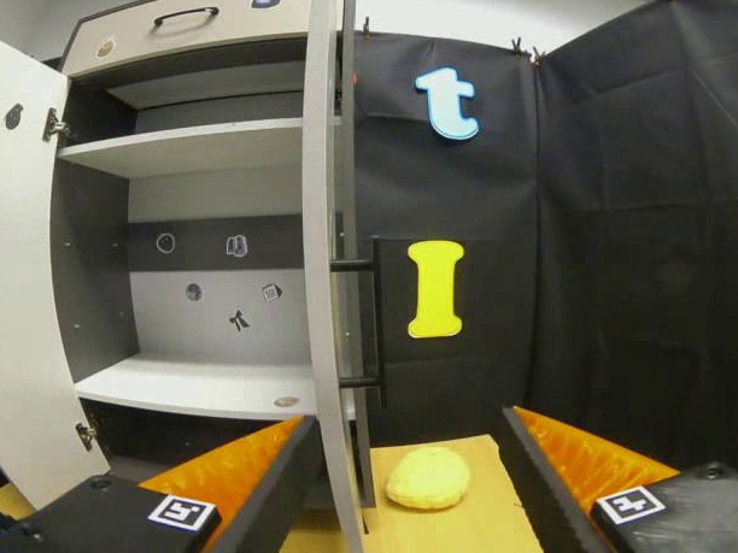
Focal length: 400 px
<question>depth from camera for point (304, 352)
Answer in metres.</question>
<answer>0.828 metres</answer>
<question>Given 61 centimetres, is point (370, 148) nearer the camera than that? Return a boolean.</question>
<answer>False</answer>
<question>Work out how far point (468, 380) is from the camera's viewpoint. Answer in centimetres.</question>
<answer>114.6 centimetres</answer>
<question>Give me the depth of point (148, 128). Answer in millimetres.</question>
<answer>738 millimetres</answer>
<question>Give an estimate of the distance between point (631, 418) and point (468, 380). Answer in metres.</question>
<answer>0.521 metres</answer>
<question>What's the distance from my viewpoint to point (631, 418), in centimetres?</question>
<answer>76.7 centimetres</answer>
